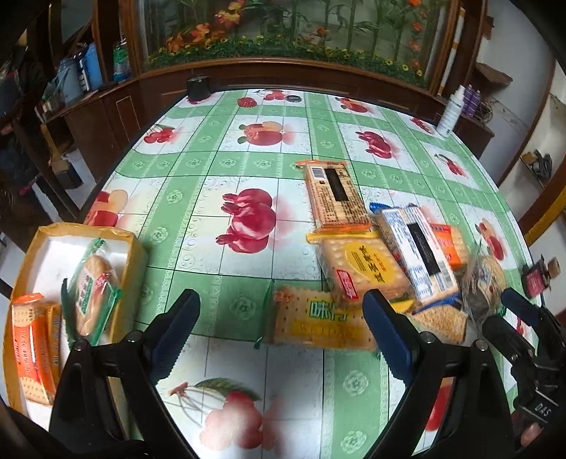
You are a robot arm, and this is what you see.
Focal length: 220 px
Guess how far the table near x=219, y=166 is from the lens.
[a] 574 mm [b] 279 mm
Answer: b
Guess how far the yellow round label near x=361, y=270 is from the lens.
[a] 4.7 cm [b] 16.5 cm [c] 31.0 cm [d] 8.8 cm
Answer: b
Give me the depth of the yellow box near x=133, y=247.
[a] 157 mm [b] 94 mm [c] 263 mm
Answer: a
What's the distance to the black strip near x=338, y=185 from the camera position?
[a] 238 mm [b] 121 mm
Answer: a
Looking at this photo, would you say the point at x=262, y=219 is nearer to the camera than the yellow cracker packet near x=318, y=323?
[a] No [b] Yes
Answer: a
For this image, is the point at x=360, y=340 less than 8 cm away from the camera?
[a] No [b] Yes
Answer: a
